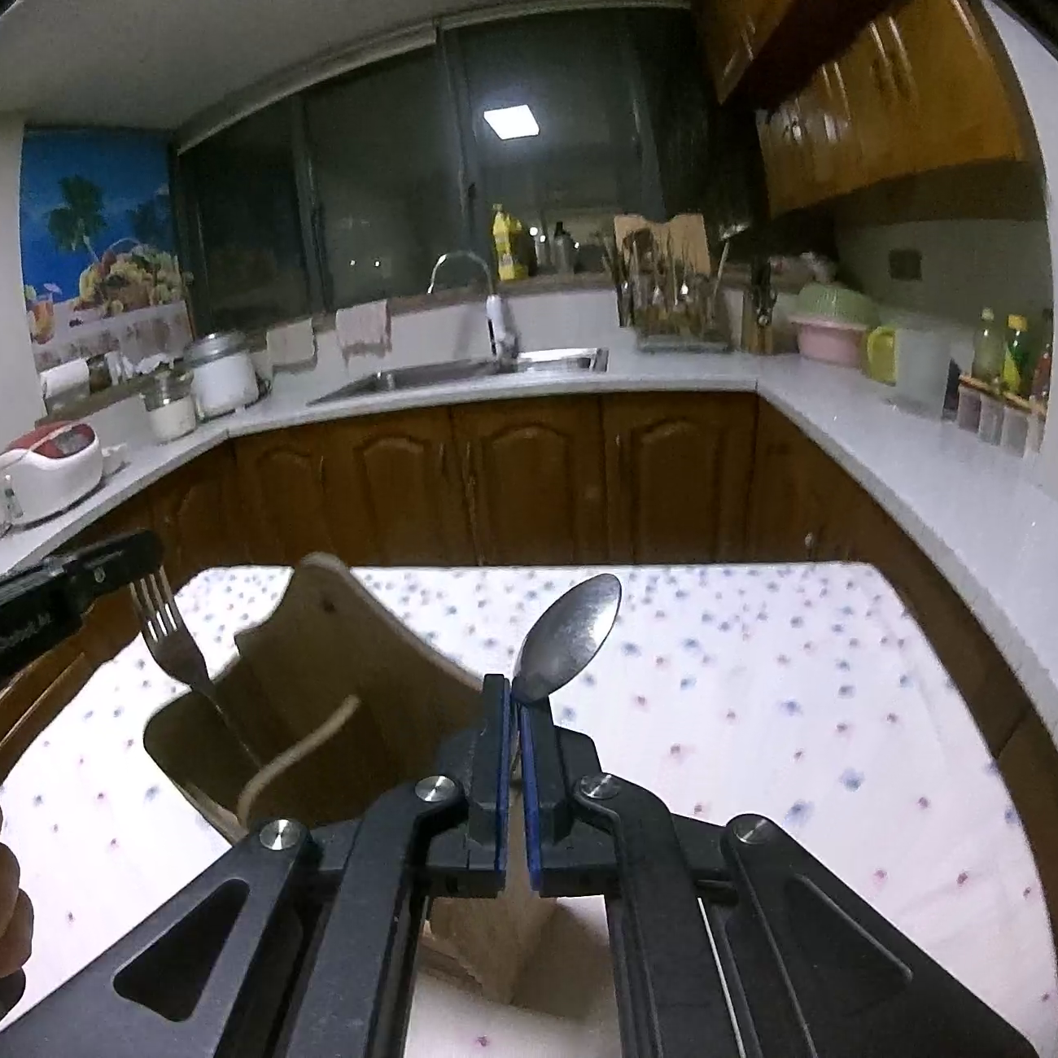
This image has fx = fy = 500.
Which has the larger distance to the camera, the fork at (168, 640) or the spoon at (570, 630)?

fork

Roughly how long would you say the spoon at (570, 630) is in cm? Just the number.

3.8

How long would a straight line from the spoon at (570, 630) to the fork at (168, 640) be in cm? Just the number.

15.6

